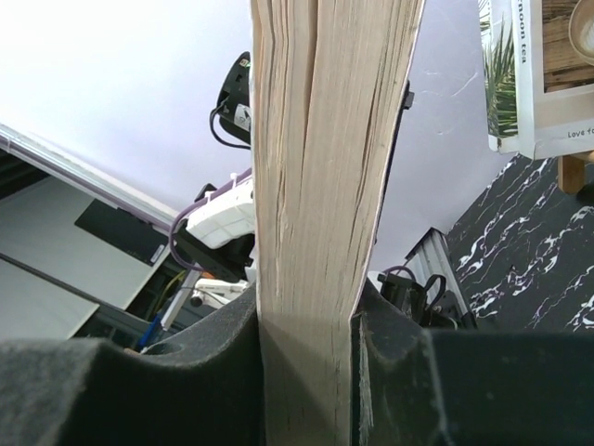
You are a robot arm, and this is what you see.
Which is nearer to us in this shot, the spot at pixel (265, 398) or the spot at pixel (450, 169)? Reply in plain English. Pretty sure it's the spot at pixel (265, 398).
Is the spot at pixel (343, 427) further back in the scene than the spot at pixel (378, 27)? Yes or no? Yes.
More than 120 centimeters between the camera and the spot at pixel (419, 216)? Yes or no? No.
What's the distance to the spot at pixel (217, 143) from the camera position? Reply in plain English. 80.3 centimeters, roughly.
Tell me the distance from the viewpoint to the spot at pixel (93, 314). Reply in plain English. It's 350.8 centimeters away.
